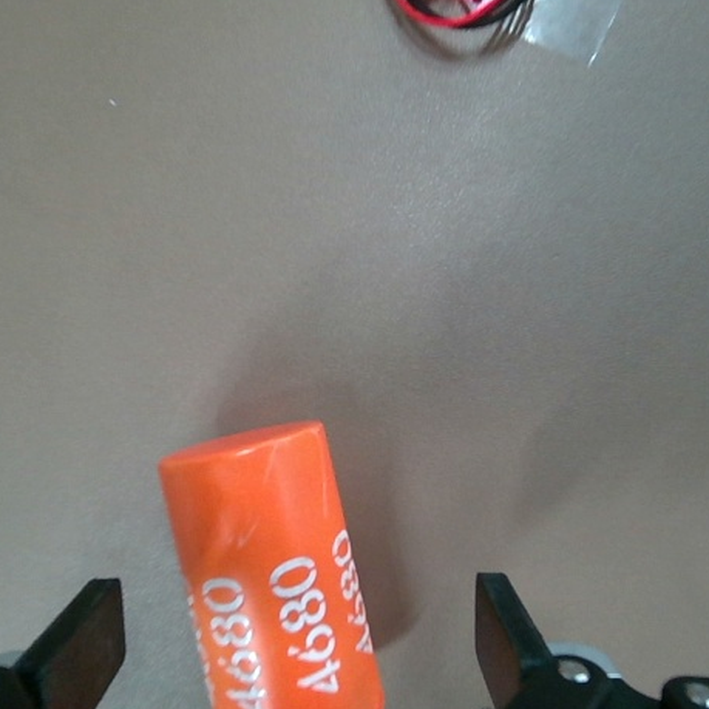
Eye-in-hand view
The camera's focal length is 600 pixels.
Lining my fingers up with the smooth orange cylinder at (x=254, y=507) takes a sideways move of 10 millimeters to the left.
In end-effector coordinates, the vertical delta from the gripper's pointing axis to the smooth orange cylinder is 29 millimeters up.
